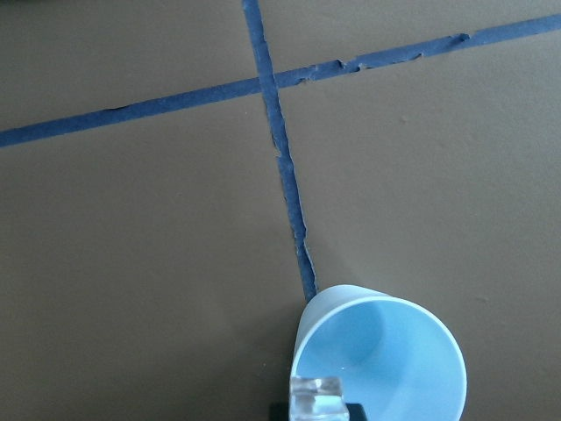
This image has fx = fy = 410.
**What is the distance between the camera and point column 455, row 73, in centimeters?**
Point column 455, row 73 sits about 25.7 centimeters away.

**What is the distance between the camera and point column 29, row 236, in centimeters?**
Point column 29, row 236 sits about 25.3 centimeters away.

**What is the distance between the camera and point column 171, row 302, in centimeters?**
Point column 171, row 302 sits about 25.5 centimeters away.

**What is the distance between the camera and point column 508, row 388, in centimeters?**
Point column 508, row 388 sits about 25.9 centimeters away.

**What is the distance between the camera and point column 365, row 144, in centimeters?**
Point column 365, row 144 sits about 25.6 centimeters away.

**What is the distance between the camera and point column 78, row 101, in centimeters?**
Point column 78, row 101 sits about 25.2 centimeters away.

